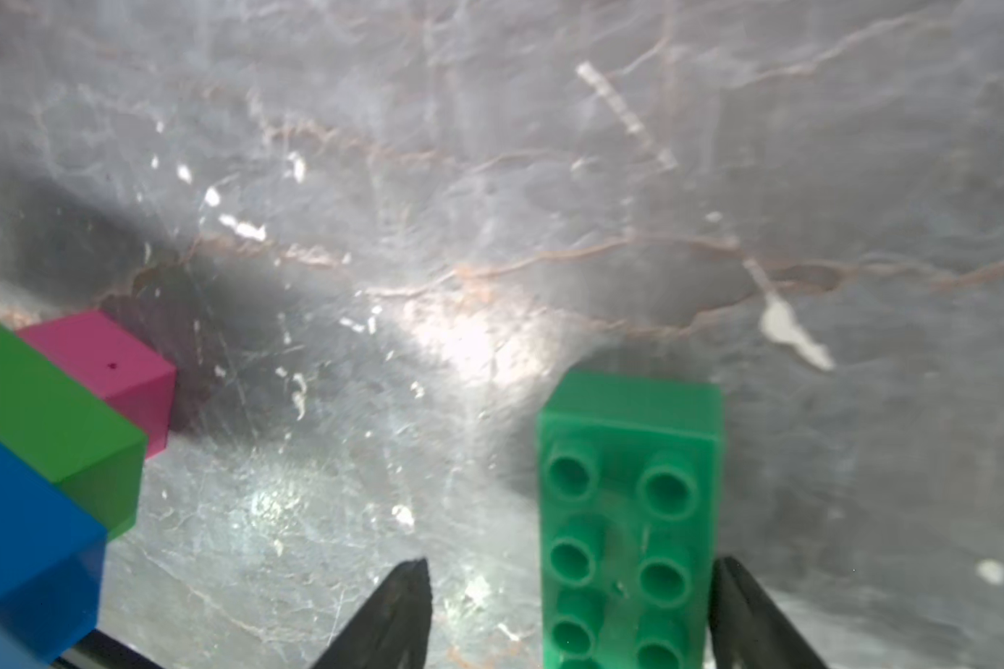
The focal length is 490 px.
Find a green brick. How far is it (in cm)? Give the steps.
Position in the image: (631, 437)
Edge pixels: (541, 550), (711, 566)
Size in the image = sqrt((711 - 541)^2 + (566 - 550)^2) = 171 px
Physical size: about 2.9 cm
Distance from the camera = focal length * physical size / size in the image = 490 * 2.9 / 171 = 8.3 cm
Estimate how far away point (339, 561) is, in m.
0.140
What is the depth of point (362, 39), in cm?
9.7
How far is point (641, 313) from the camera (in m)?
0.095
